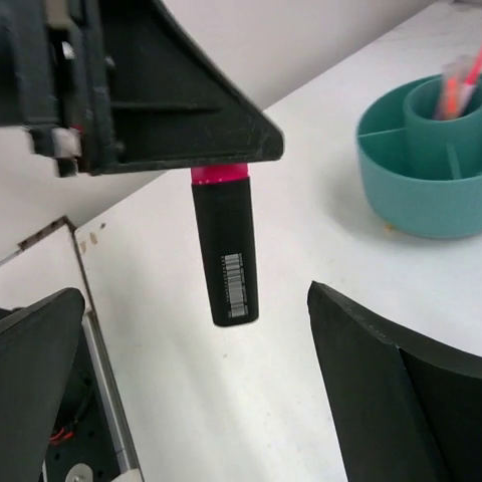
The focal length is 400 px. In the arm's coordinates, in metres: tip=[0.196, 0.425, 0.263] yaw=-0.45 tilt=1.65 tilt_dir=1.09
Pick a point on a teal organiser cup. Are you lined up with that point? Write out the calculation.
Teal organiser cup: at (420, 183)
Going straight down, the gripper lands at: (312, 466)
Offset right in the image ≈ 0.138 m
Offset up in the image ≈ 0.165 m
Image right, in the arm's axes = (cos(yaw), sin(yaw)) = (cos(-0.45), sin(-0.45)) = (0.900, -0.435)
Image up, in the arm's axes = (-sin(yaw), cos(yaw)) = (0.435, 0.900)
Move = offset right · image right + offset up · image up = 0.138 · (0.900, -0.435) + 0.165 · (0.435, 0.900) = (0.196, 0.088) m
Goal = tip + move = (0.196, 0.425) + (0.196, 0.088) = (0.392, 0.513) m
Length of the move = √(0.196² + 0.088²) = 0.215 m
Lined up (within 0.02 m)? 0.215 ≥ 0.02, so no
